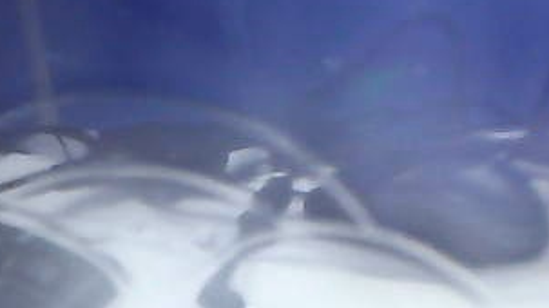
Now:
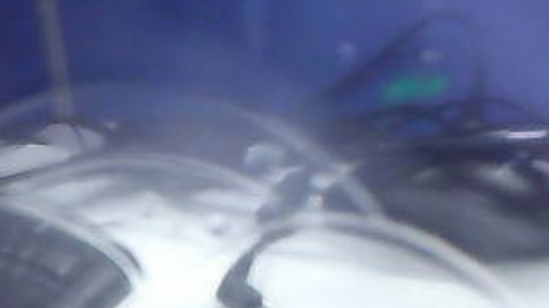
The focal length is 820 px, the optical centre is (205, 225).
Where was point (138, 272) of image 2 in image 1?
[124, 280]
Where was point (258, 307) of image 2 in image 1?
out of view
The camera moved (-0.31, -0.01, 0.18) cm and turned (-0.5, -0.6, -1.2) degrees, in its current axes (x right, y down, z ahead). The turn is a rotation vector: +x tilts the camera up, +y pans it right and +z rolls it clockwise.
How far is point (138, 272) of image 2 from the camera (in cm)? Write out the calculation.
Match in image 1: (124, 280)
Lens distortion: small
Corrected for the turn = (124, 280) rotated by (0.5, 0.6, 1.2) degrees = (132, 271)
Parallax in x = 132 − 138 = -6 px, too small to triangulate
Depth ≈ 34.2 cm
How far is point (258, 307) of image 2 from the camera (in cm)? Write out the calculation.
Match in image 1: out of view, so can't triangulate
Depth ≈ 31.2 cm
